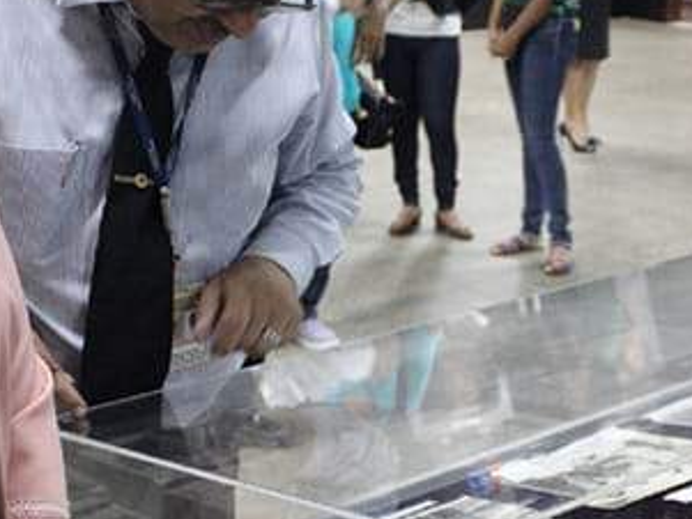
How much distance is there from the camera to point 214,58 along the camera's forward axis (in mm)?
1874

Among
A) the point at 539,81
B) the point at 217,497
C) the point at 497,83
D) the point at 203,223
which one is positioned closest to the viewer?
the point at 217,497

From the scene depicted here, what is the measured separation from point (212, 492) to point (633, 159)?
6.76 meters

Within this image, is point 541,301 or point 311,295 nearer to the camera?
point 541,301

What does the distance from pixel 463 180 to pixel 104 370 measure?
5.88 metres

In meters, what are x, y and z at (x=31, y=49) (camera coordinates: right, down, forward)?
(-0.36, -0.24, 1.80)

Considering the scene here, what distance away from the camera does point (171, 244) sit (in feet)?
6.15

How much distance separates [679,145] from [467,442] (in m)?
6.70

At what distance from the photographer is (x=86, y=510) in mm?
1636

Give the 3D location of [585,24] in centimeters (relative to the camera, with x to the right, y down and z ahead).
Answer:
(118, -116, 774)

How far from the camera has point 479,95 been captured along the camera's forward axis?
10.1 metres

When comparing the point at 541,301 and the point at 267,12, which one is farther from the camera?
the point at 541,301

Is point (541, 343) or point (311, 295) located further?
point (311, 295)

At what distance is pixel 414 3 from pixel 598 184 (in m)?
1.66

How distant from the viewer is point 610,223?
678cm

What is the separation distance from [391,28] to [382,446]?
457 cm

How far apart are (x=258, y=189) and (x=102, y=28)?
11.2 inches

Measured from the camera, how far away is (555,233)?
6.10 metres

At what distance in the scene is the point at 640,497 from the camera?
6.09 feet

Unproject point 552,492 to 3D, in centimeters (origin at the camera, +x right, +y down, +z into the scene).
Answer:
(25, 28, 189)

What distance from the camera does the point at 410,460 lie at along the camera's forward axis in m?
1.98

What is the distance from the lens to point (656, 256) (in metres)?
6.21

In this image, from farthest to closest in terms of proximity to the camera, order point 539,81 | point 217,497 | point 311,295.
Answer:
point 539,81
point 311,295
point 217,497
